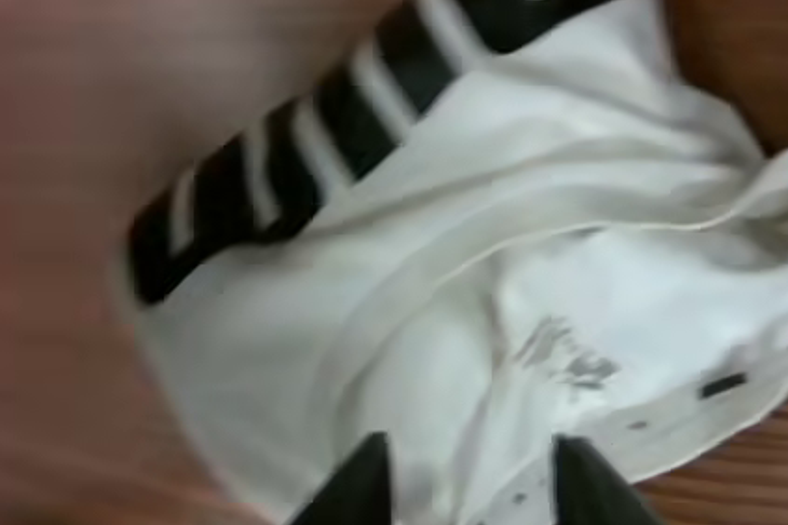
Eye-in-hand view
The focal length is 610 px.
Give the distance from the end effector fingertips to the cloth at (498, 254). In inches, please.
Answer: ~3.7 inches
